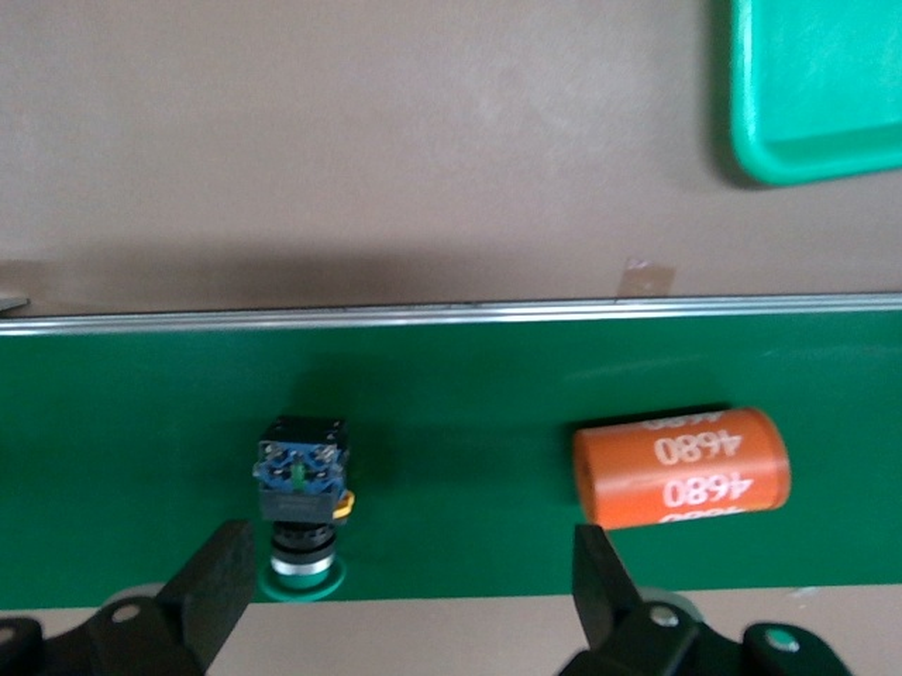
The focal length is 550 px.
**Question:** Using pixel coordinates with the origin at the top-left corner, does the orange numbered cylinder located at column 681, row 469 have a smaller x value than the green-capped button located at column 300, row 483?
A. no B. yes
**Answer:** A

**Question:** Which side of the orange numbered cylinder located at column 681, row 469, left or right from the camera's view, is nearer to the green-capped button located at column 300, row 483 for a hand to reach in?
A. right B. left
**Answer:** B

